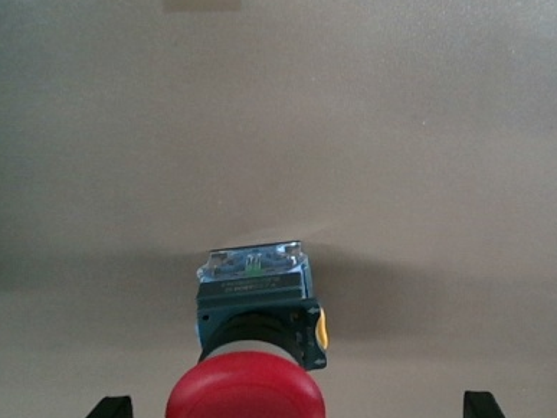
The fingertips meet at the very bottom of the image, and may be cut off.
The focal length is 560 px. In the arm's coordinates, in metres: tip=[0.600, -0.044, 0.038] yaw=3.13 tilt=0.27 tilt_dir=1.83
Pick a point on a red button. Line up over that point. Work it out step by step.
Red button: pixel (248, 410)
Going straight down, the gripper lands at: (301, 407)
Gap right in the image ≈ -0.012 m
Gap up in the image ≈ 0.025 m
Image right, in the arm's axes = (cos(yaw), sin(yaw)) = (cos(3.13), sin(3.13)) = (-1.000, 0.012)
Image up, in the arm's axes = (-sin(yaw), cos(yaw)) = (-0.012, -1.000)
Move = gap right * image right + gap up * image up = -0.012 * (-1.000, 0.012) + 0.025 * (-0.012, -1.000) = (0.012, -0.025) m
Target = tip + move = (0.600, -0.044) + (0.012, -0.025) = (0.612, -0.069) m
Length of the move = sqrt(0.012^2 + (-0.025)^2) = 0.028 m
Lined up to begin with (within 0.02 m)? 0.028 >= 0.02, so no
